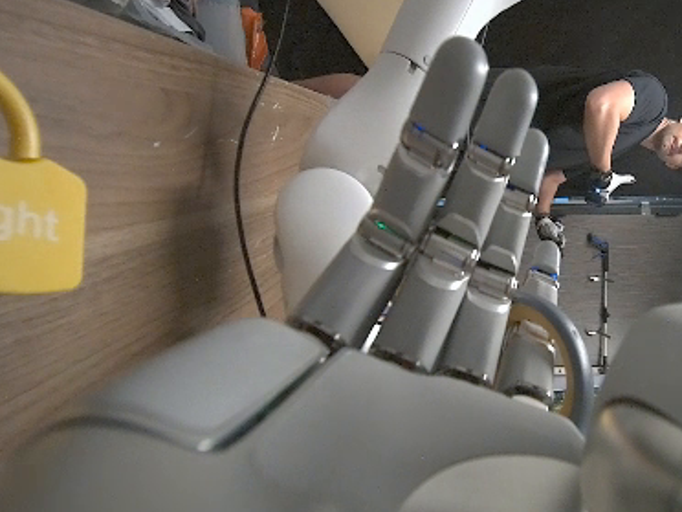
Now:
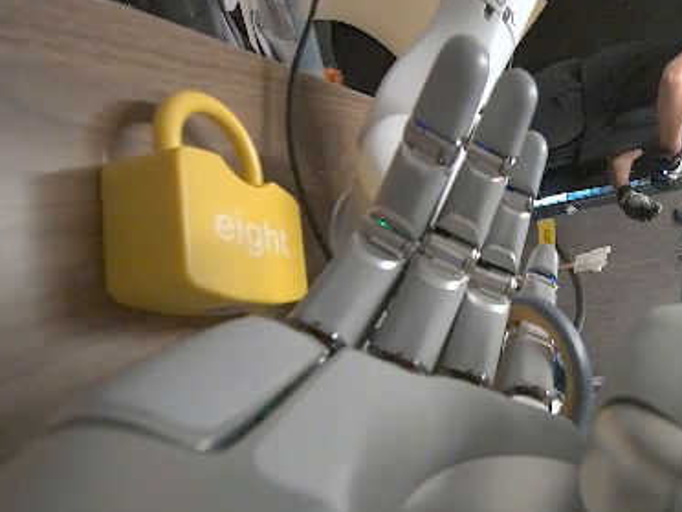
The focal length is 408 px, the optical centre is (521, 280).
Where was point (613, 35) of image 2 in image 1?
[555, 55]
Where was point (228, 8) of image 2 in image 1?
out of view
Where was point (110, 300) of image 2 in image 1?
out of view
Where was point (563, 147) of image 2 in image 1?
hidden
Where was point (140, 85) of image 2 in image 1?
out of view
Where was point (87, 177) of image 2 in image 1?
out of view
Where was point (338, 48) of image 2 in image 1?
out of view
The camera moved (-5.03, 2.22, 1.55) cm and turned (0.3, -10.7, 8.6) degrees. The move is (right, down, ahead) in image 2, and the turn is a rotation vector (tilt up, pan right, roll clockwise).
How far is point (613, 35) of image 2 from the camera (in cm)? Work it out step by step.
Same point in image 1: (555, 55)
Lens distortion: small, but non-square pixels can throw off triangulation
Depth by eye ≈ 185.8 cm
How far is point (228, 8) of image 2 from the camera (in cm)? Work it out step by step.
Same point in image 1: out of view, so can't triangulate
Depth by eye ≈ 102.4 cm
